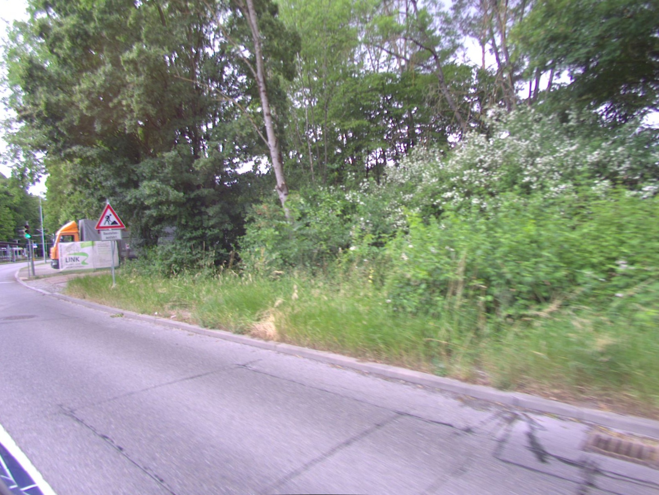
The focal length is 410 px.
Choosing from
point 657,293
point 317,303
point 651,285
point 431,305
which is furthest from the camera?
point 317,303

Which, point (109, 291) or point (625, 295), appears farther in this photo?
point (109, 291)

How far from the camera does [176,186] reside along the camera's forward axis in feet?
42.7

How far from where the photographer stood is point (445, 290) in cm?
587

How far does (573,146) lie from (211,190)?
981cm

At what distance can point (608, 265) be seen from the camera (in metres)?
5.10

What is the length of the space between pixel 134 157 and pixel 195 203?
3.52 metres

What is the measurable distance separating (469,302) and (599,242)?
72.6 inches

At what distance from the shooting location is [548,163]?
31.7ft

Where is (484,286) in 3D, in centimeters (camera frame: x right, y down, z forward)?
(205, 50, 550)

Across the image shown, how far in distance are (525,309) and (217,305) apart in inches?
215

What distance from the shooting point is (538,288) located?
4.85m

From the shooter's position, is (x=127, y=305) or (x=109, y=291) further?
(x=109, y=291)

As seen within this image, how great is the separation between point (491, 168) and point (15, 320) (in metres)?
12.5

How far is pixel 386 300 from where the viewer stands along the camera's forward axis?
613 centimetres

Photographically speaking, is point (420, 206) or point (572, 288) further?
point (420, 206)

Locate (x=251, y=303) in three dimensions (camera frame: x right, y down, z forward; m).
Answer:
(-1.38, 0.95, 7.14)

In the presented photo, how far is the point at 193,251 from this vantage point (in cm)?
1377

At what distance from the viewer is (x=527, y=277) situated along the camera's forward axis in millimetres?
4854

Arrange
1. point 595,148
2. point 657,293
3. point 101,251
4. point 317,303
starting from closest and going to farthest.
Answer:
point 657,293 → point 317,303 → point 595,148 → point 101,251

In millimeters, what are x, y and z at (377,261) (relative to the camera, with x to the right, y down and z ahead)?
(980, 273, 8414)

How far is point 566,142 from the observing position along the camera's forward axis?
1025 centimetres

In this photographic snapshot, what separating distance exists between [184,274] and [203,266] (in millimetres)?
728
